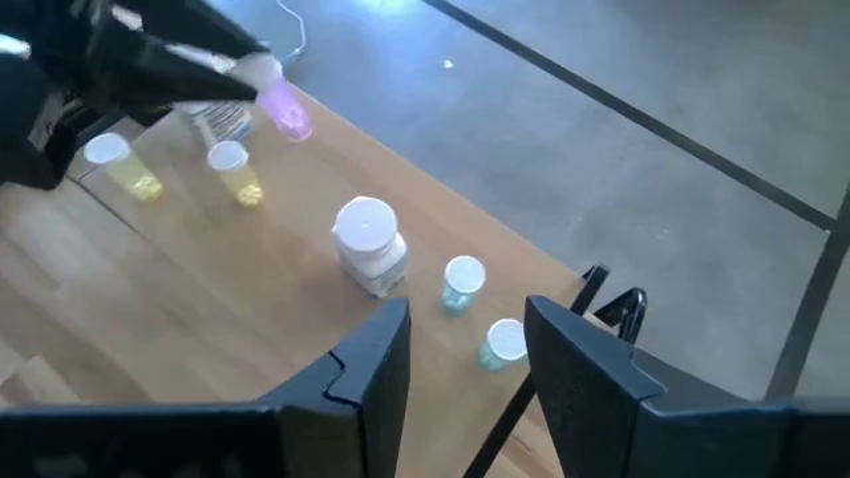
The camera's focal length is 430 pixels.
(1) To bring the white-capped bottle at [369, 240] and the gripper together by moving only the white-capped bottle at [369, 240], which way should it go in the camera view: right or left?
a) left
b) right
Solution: b)
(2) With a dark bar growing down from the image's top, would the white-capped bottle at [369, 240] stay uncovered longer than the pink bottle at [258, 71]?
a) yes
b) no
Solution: a)
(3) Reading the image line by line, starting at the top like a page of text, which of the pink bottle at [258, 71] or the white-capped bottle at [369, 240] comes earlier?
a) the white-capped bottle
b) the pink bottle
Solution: b)
